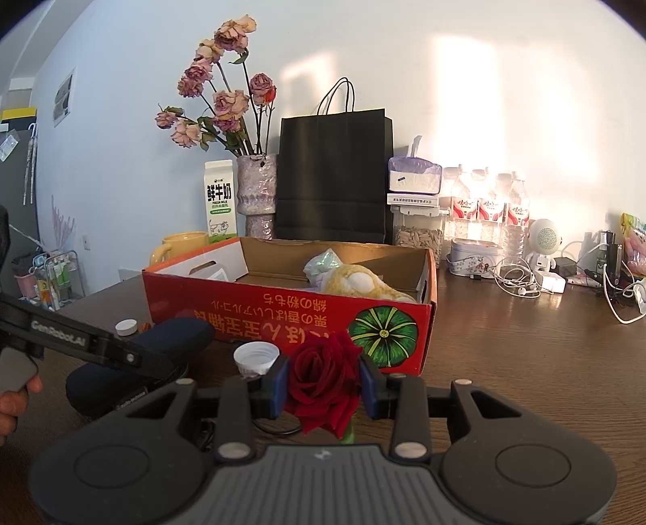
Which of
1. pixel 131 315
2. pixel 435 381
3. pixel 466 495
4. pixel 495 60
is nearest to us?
pixel 466 495

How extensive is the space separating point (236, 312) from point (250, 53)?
2.760 ft

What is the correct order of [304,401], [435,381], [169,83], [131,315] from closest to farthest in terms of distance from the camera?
[304,401]
[435,381]
[131,315]
[169,83]

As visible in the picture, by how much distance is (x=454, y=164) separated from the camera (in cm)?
60.0

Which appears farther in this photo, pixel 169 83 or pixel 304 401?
pixel 169 83

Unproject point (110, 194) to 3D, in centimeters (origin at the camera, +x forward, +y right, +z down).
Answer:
(109.3, -100.2, -45.6)

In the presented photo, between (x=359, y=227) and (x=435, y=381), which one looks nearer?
(x=435, y=381)

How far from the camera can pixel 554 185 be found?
516 millimetres

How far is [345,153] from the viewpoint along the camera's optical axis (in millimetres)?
588

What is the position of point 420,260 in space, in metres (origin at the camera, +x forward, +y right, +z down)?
(0.431, 0.144, -0.046)

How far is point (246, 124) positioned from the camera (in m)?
0.669

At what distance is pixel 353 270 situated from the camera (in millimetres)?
285

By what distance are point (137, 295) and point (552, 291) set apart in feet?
2.477

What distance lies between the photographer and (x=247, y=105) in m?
0.570

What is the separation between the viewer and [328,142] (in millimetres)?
596

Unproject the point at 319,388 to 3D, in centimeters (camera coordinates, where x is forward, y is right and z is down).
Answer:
(11.9, -0.2, 4.0)

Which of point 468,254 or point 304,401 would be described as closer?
point 304,401

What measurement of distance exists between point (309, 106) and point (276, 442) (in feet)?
2.508

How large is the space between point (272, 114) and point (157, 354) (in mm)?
758

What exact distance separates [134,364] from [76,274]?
1900 millimetres

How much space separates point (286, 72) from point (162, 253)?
0.596 m

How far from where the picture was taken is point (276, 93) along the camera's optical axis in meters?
0.692

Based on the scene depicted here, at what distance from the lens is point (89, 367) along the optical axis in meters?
0.163
